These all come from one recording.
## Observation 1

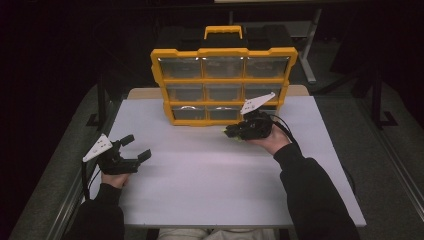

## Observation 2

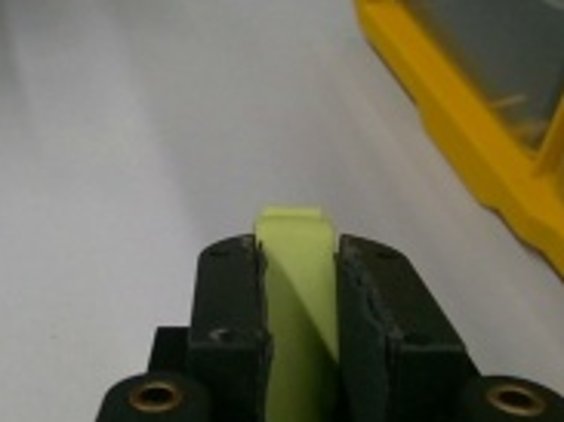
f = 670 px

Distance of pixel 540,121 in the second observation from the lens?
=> 24.8 cm
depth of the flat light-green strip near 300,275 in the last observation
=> 9.0 cm
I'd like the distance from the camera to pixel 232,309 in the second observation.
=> 7.5 cm
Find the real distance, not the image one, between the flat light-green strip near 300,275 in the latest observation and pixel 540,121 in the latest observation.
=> 18.6 cm
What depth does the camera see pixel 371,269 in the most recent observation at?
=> 8.6 cm
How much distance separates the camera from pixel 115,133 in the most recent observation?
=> 30.8 cm
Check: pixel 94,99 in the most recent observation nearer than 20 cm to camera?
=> nope
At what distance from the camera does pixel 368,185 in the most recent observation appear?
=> 28.4 cm
